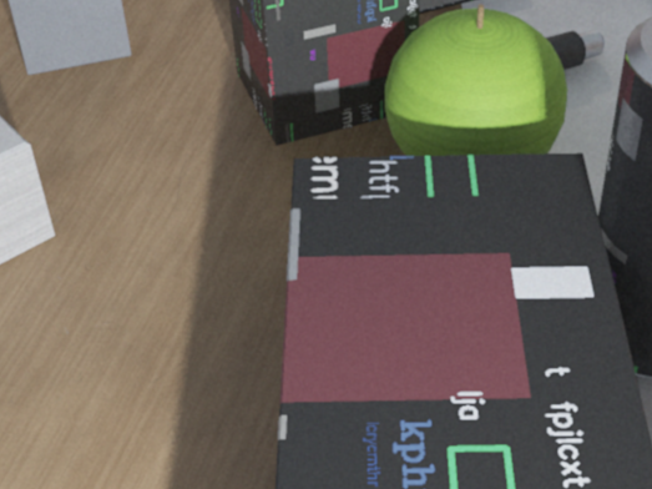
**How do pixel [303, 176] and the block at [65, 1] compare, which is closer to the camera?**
pixel [303, 176]

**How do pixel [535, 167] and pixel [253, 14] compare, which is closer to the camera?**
pixel [535, 167]

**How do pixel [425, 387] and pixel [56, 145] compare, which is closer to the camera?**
pixel [425, 387]

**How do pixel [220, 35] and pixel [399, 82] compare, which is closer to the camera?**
pixel [399, 82]

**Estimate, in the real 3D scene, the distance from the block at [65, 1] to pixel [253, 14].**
11.2 cm

